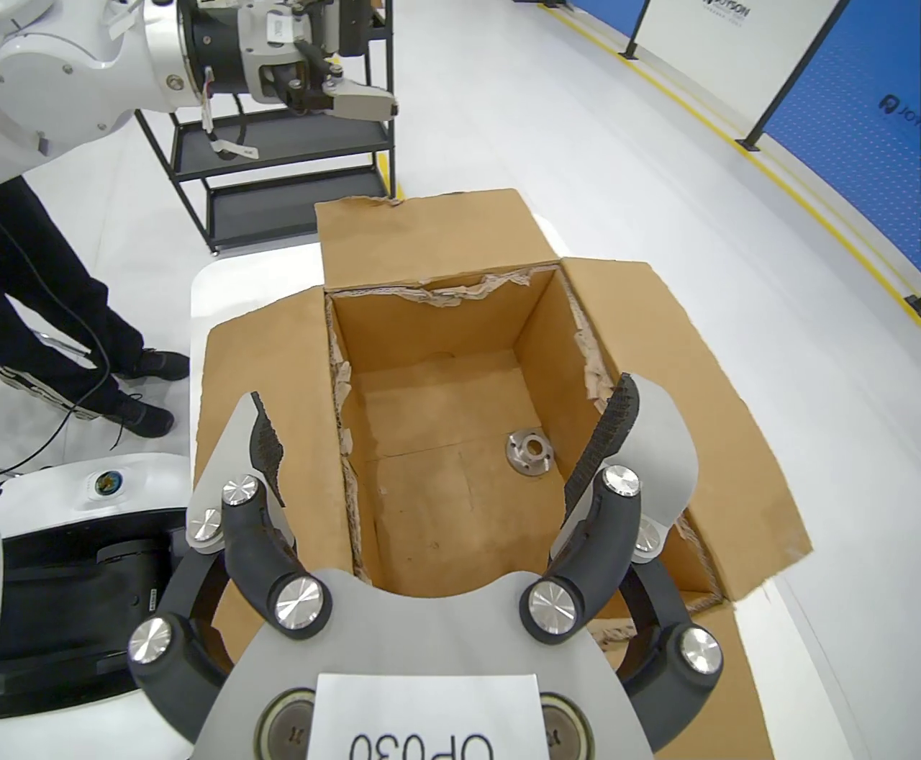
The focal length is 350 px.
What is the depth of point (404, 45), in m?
2.428
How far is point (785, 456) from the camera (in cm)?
110.9
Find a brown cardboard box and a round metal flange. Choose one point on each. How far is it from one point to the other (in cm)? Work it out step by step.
Brown cardboard box: at (394, 505), depth ≈ 38.3 cm
Round metal flange: at (529, 452), depth ≈ 41.0 cm
Gap in the image plane ≈ 16.4 cm
Depth gap = 41.0 - 38.3 = 2.7 cm
Total distance = √(gap in the image plane² + depth gap²) = √(16.4² + 2.7²) = 16.6 cm
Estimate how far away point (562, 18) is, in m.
2.964
